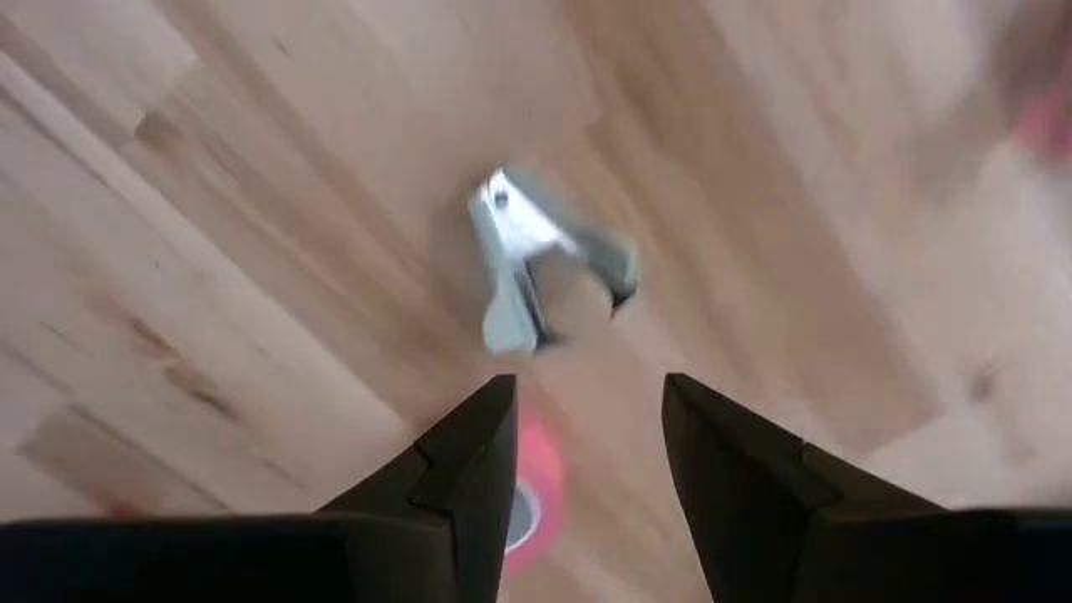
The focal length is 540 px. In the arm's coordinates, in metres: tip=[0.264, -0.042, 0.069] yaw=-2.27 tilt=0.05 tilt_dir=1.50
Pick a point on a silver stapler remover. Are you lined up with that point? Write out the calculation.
Silver stapler remover: at (521, 225)
Spot straight below the gripper: (587, 270)
Offset right in the picture ≈ -0.021 m
Offset up in the picture ≈ 0.016 m
Picture right, in the arm's axes = (cos(yaw), sin(yaw)) = (cos(-2.27), sin(-2.27)) = (-0.644, -0.765)
Picture up, in the arm's axes = (-sin(yaw), cos(yaw)) = (0.765, -0.644)
Move = offset right × picture right + offset up × picture up = -0.021 × (-0.644, -0.765) + 0.016 × (0.765, -0.644) = (0.026, 0.006) m
New position = tip + move = (0.264, -0.042) + (0.026, 0.006) = (0.290, -0.036) m
Distance to move = √(0.026² + 0.006²) = 0.027 m
Lined up (within 0.02 m)? 0.027 ≥ 0.02, so no
